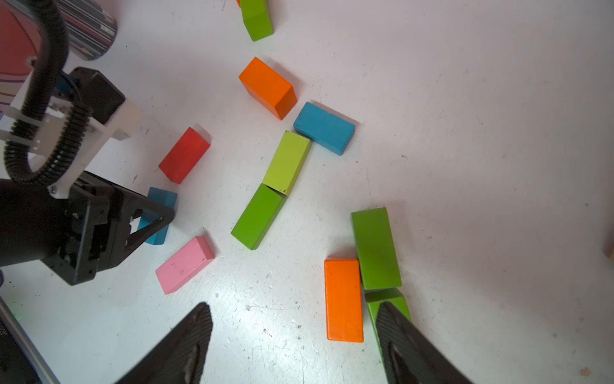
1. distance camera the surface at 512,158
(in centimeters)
Depth: 19.5 centimeters.
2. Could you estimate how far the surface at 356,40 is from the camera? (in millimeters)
That's 251 millimeters.
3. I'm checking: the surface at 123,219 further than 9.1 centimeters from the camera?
yep
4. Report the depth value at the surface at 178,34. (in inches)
I'd say 12.4 inches.
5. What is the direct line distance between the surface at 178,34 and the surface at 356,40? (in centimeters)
Best guess: 25.6 centimeters.
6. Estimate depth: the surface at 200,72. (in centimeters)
Its depth is about 29.3 centimeters.
